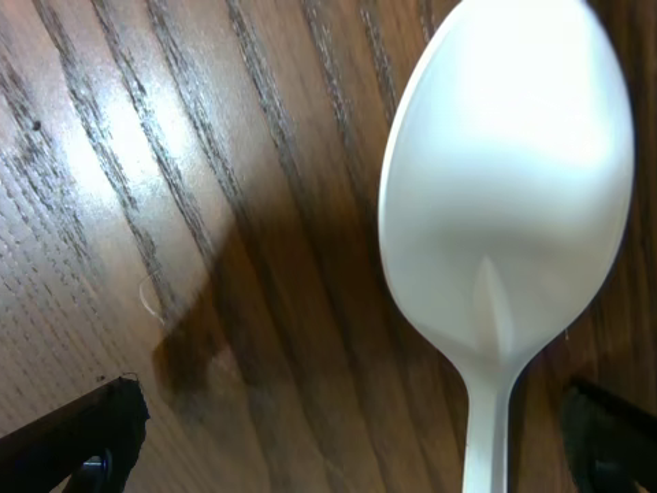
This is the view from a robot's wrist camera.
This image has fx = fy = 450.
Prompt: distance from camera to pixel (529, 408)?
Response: ~9.7 centimeters

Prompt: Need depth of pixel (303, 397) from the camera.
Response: ~10.2 centimeters

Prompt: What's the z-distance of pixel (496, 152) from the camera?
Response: ~7.1 centimeters

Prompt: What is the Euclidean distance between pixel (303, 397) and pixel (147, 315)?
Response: ~3.9 centimeters

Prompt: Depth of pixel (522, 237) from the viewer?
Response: ~7.5 centimeters

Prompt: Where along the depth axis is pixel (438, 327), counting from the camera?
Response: ~8.3 centimeters

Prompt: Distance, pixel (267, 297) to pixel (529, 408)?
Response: ~6.3 centimeters

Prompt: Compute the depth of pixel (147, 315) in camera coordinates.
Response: ~9.7 centimeters

